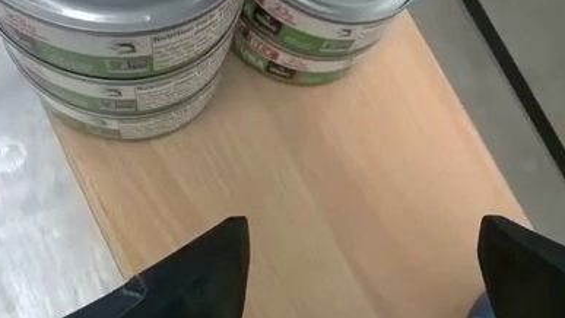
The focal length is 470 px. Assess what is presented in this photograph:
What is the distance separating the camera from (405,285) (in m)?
0.227

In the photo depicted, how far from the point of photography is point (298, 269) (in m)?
0.218

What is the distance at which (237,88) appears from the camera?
0.237 m

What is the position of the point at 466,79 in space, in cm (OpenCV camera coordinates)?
(60.3, -26.1, 150.3)

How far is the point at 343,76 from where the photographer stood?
25.2cm

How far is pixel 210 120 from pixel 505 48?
1.618 metres

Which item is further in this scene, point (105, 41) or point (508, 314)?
point (105, 41)

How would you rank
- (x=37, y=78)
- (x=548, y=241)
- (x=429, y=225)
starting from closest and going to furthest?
(x=548, y=241), (x=37, y=78), (x=429, y=225)

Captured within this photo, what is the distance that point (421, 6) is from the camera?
154.4cm

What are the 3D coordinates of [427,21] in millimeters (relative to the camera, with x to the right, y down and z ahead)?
(480, -457, 1533)

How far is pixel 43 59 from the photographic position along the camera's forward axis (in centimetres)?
15.2

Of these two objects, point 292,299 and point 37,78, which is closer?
point 37,78

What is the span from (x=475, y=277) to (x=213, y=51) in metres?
0.172

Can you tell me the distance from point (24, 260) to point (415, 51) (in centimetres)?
24.2

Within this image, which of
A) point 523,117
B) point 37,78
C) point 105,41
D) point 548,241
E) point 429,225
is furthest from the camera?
point 523,117

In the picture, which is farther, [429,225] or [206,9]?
[429,225]

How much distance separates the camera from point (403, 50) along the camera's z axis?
0.266 metres

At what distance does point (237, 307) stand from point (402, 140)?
0.579ft

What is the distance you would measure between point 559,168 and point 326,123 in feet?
5.043

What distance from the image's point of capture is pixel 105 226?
0.207 meters

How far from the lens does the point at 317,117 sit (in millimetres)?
242

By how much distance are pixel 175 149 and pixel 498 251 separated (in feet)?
0.523

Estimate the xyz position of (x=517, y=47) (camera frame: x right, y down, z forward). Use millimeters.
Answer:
(829, -394, 1595)
